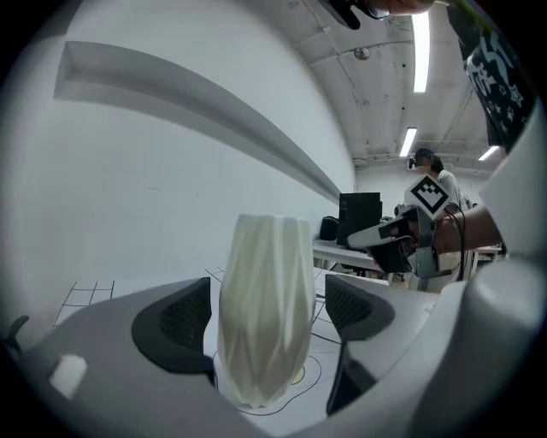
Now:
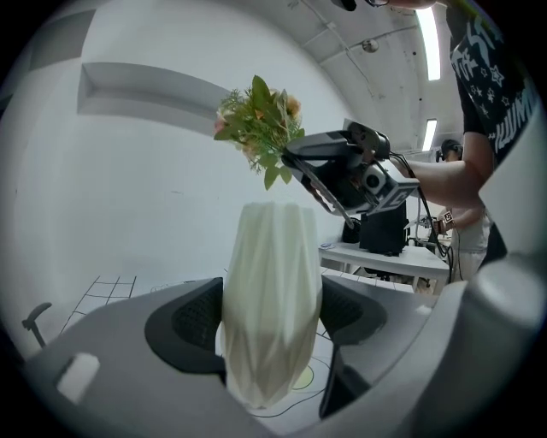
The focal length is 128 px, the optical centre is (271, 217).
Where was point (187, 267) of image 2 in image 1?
[167, 268]
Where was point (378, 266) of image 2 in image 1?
[354, 262]
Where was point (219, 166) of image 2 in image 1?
[200, 161]
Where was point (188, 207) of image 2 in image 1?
[167, 204]
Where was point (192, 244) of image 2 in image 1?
[172, 243]
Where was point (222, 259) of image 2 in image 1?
[204, 259]
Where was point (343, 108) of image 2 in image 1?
[327, 110]
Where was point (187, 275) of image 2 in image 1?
[168, 276]
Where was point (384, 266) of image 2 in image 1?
[360, 262]
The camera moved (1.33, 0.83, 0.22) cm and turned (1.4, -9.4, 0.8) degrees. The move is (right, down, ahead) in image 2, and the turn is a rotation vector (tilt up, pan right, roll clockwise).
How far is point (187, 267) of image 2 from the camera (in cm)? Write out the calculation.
Same point in image 1: (167, 268)
Lens distortion: too large to triangulate
Estimated depth ≈ 46.6 cm
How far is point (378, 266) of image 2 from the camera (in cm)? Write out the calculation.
Same point in image 1: (354, 262)
Lens distortion: too large to triangulate
Estimated depth ≈ 65.5 cm
